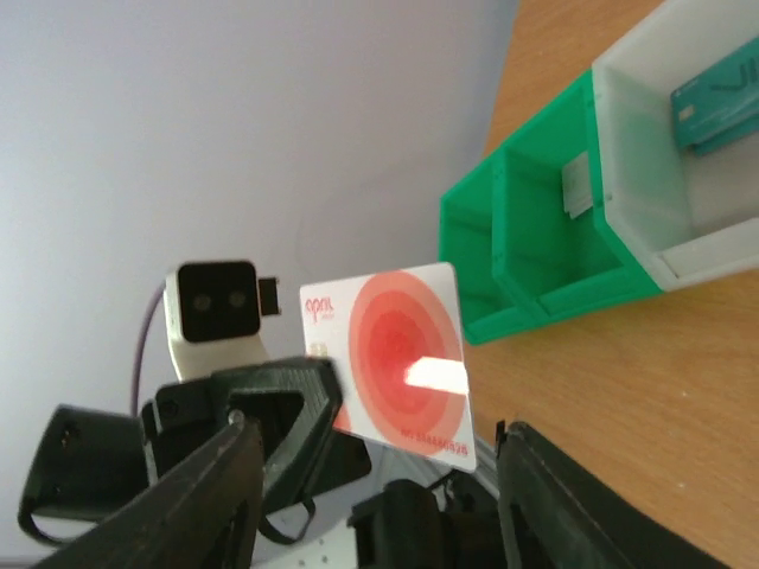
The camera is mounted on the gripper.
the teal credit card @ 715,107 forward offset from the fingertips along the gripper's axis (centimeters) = 28.2
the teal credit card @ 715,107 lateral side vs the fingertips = right
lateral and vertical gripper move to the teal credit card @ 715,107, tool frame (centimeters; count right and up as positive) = [24.0, 4.0]
